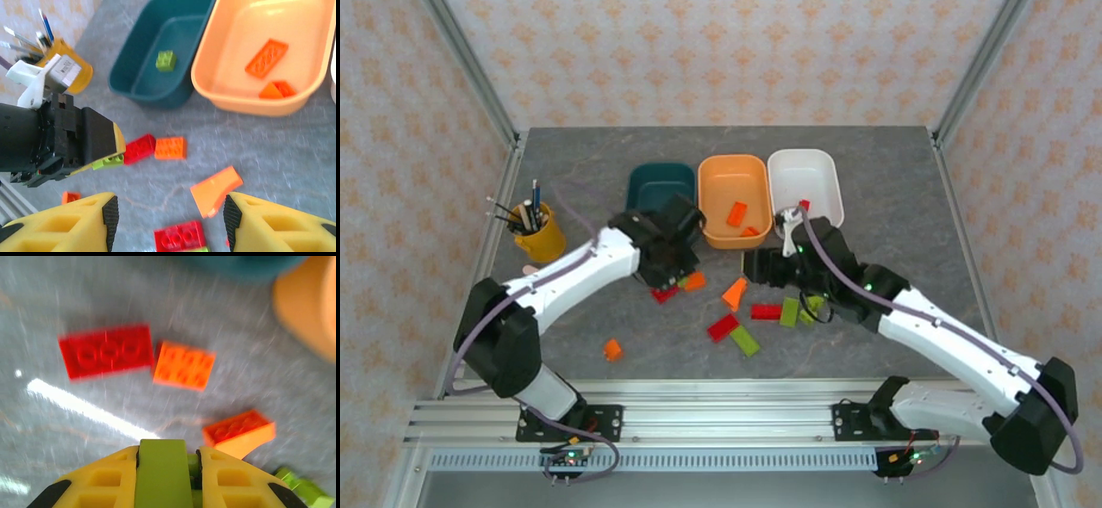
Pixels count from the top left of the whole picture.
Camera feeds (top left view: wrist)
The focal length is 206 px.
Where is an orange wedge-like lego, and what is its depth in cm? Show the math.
Position in the image: (215, 191)
Endpoints: (196, 204), (242, 180)
Apparent span = sqrt((242 - 196)**2 + (204 - 180)**2) = 52 px
Real span ~ 6.5 cm
Depth = focal length * real span / apparent span = 206 * 6.5 / 52 = 25.8 cm
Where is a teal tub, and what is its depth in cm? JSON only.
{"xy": [141, 78], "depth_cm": 43.8}
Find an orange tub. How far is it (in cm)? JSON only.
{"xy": [220, 78], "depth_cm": 34.9}
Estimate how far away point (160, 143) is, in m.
0.33
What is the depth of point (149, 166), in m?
0.35
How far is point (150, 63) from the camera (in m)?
0.45
